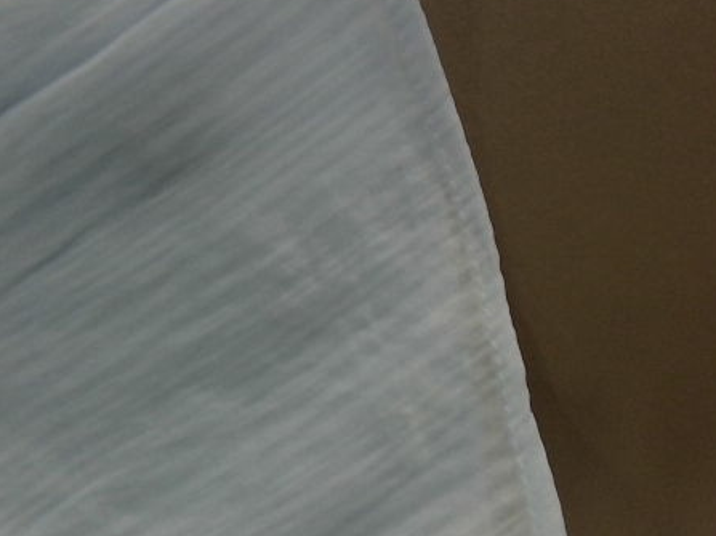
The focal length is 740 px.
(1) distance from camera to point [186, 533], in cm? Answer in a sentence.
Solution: I'd say 15.7 cm.
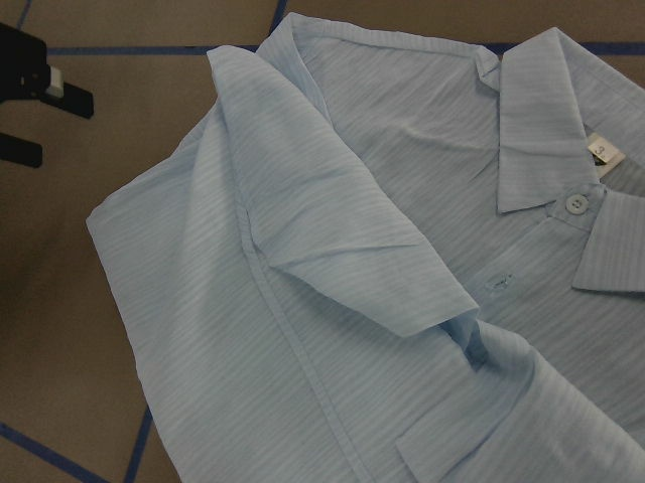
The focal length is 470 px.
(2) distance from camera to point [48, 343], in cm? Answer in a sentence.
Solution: I'd say 41.9 cm.
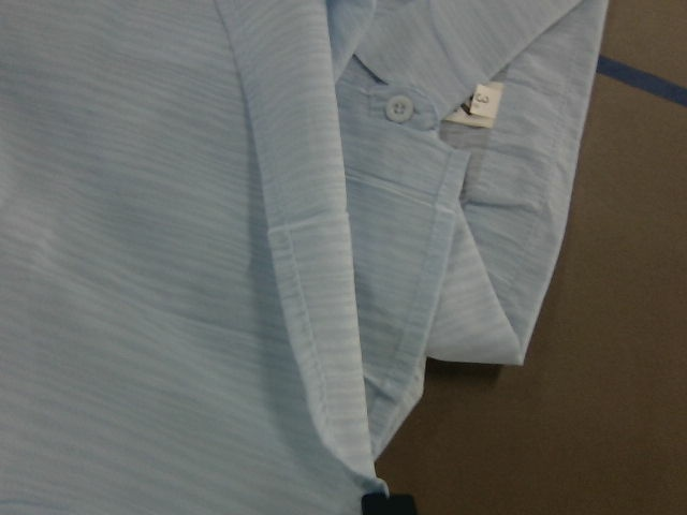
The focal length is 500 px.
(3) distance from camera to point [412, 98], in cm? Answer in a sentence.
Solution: I'd say 21.9 cm.
